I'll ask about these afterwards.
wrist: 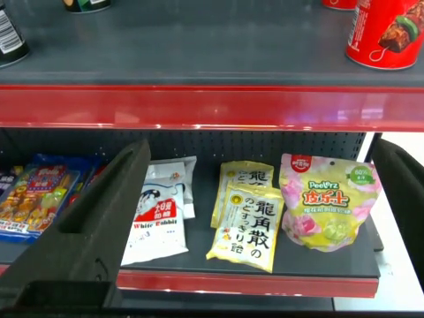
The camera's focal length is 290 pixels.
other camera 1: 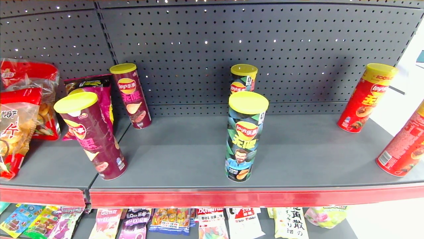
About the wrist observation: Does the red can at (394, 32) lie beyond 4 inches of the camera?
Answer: yes
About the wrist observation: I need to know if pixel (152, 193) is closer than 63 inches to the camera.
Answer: yes
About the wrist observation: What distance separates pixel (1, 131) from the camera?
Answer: 31.0 inches
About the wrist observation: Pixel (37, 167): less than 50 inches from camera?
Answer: yes
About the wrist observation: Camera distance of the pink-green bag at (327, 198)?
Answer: 20.0 inches
